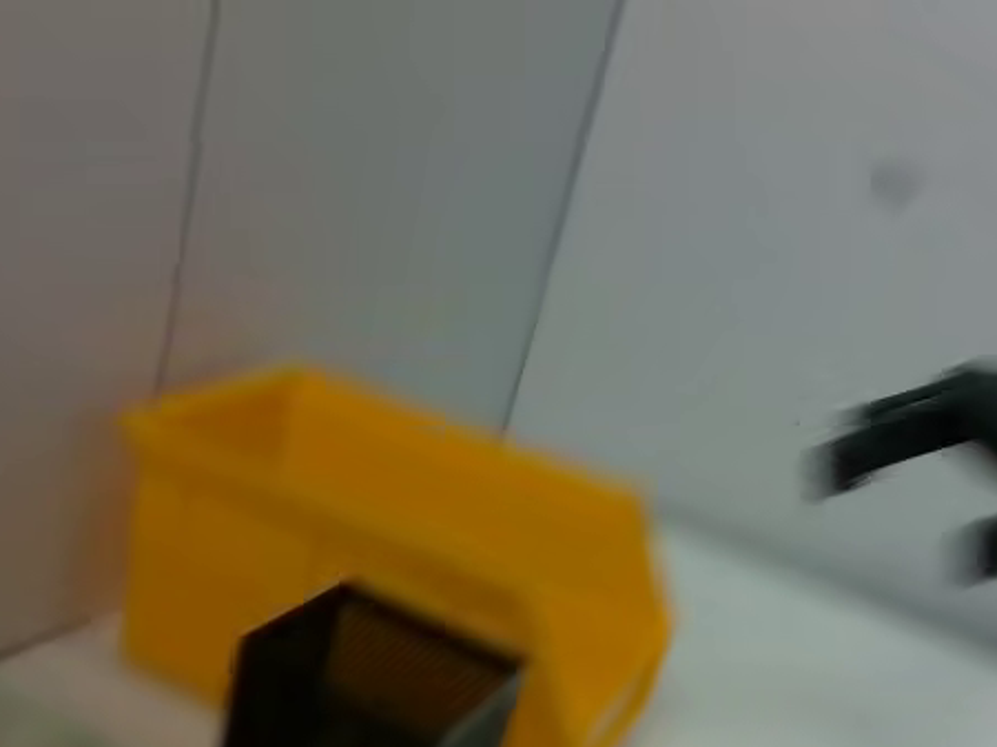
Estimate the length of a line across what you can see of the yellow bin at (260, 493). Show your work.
Real size ≈ 23.8 cm
Edges: (139, 496), (645, 697)
Apparent size = √((645 - 139)² + (697 - 496)²) = 544 px
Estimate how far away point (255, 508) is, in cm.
53.6
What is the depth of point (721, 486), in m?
0.94
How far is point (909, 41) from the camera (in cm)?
82.2
